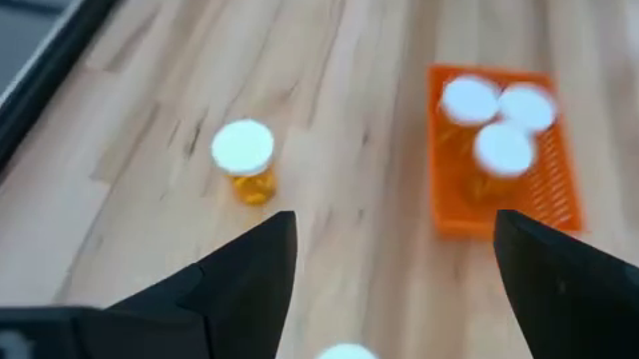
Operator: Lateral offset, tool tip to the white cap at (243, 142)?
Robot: Left 9.8 cm.
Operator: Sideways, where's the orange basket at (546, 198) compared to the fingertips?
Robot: Right 14.6 cm.
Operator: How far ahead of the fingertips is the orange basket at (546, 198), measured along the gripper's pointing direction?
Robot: Approx. 23.5 cm.
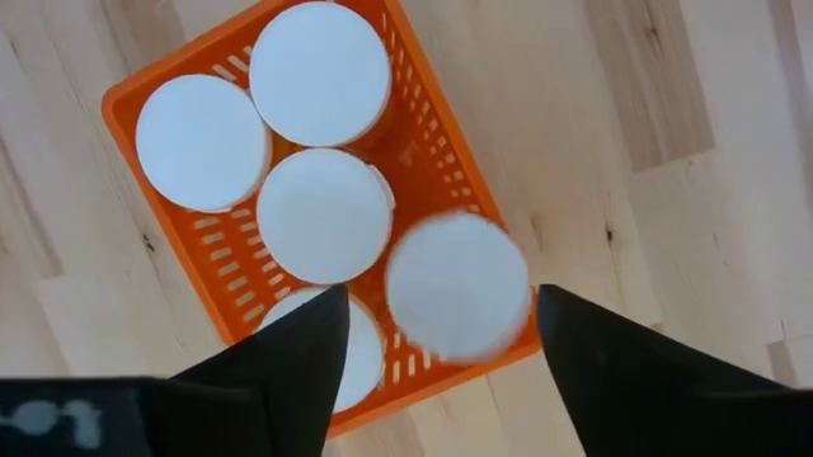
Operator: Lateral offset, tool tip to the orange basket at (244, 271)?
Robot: Left 8.0 cm.
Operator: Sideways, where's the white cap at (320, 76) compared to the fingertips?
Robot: Left 3.8 cm.
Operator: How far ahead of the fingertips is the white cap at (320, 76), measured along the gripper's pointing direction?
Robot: Approx. 4.2 cm.
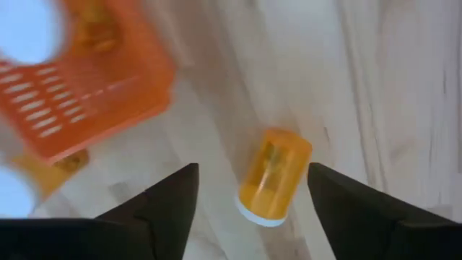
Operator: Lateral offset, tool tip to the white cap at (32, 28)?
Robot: Left 11.0 cm.
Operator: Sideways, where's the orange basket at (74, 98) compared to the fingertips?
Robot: Left 14.3 cm.
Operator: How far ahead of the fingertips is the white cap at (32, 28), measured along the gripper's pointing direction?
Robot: Approx. 3.0 cm.
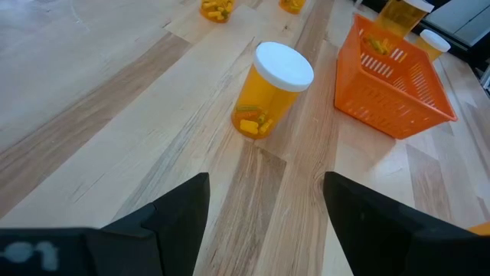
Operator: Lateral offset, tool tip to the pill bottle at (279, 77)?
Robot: Right 1.1 cm.
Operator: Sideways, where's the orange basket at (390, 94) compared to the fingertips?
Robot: Right 12.8 cm.
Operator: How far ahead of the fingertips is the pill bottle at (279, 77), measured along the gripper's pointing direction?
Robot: Approx. 6.8 cm.
